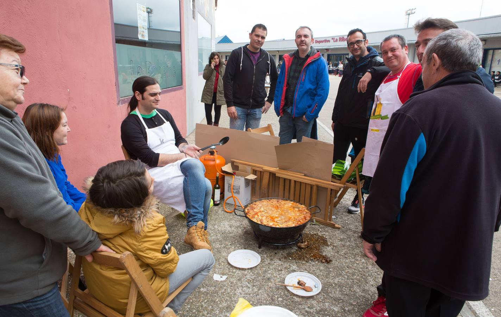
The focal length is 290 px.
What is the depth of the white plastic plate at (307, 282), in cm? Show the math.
Edge pixels: (284, 279), (321, 288)
Actual span: about 32.9 cm
Apparent span = sqrt((321 - 284)^2 + (288 - 279)^2) = 38 px
Distance from the camera = focal length * actual span / apparent span = 290 * 32.9 / 38 = 251.1 cm
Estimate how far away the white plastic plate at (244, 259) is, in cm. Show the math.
Edge pixels: (227, 259), (261, 259)
Actual span: about 32.5 cm
Apparent span = 261 - 227 = 34 px
Distance from the camera = focal length * actual span / apparent span = 290 * 32.5 / 34 = 277.2 cm
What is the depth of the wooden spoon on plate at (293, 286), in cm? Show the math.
Edge pixels: (275, 283), (312, 290)
Actual span: about 31.2 cm
Apparent span = sqrt((312 - 275)^2 + (290 - 283)^2) = 38 px
Distance from the camera = focal length * actual span / apparent span = 290 * 31.2 / 38 = 238.1 cm
